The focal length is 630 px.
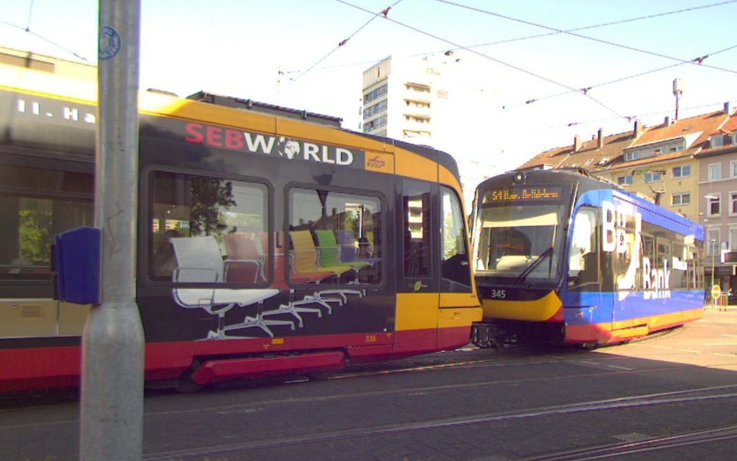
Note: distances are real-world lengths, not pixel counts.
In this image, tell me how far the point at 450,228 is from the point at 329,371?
278 centimetres

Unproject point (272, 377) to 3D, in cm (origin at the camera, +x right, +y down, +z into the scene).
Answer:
(-119, 177, 774)

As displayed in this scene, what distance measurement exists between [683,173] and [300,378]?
65.8 meters

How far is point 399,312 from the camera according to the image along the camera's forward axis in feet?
28.8

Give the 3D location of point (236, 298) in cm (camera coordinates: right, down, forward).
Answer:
(-155, 77, 733)

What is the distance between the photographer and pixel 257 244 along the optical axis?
7.58 m

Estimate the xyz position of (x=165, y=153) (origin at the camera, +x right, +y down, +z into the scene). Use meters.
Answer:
(-2.22, -0.80, 6.99)

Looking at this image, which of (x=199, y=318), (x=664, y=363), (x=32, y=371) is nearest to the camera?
(x=32, y=371)

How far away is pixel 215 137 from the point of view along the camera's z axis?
7.34m

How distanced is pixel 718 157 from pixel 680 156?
167 inches

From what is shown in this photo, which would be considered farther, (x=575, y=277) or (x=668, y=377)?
(x=575, y=277)

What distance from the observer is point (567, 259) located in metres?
11.1

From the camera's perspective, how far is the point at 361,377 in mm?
8294

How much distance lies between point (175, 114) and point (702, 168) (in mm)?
65990

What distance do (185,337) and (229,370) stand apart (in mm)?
668

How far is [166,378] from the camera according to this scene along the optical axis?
722 centimetres

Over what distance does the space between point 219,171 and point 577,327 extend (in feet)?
23.4

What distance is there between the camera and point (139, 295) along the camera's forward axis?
21.9ft

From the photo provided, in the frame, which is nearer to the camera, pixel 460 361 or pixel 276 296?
pixel 276 296

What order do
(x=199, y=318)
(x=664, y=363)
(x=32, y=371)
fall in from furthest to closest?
(x=664, y=363) → (x=199, y=318) → (x=32, y=371)

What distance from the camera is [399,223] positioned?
28.8 ft

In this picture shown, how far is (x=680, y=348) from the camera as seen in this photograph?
12.1 m
